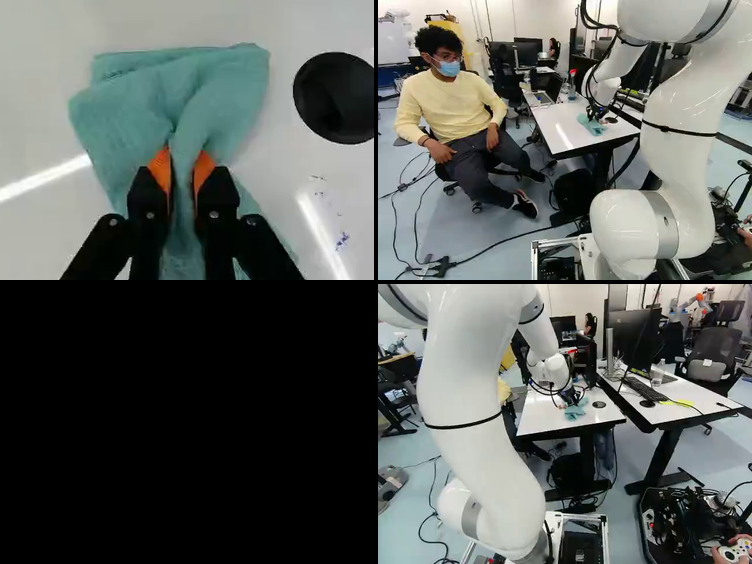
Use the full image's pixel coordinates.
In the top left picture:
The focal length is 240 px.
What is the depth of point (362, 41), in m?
0.234
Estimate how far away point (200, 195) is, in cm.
13.2
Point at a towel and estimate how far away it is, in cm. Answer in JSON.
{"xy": [150, 106], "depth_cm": 19.8}
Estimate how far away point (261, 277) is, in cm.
10.6
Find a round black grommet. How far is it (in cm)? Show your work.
Position in the image: (342, 97)
Opposite edges: (342, 52), (342, 144)
Size in pixels = 144 − 52 = 92 px
True size ≈ 8.8 cm
Depth = focal length × true size ÷ size in pixels = 240 × 8.8 ÷ 92 = 23.0 cm
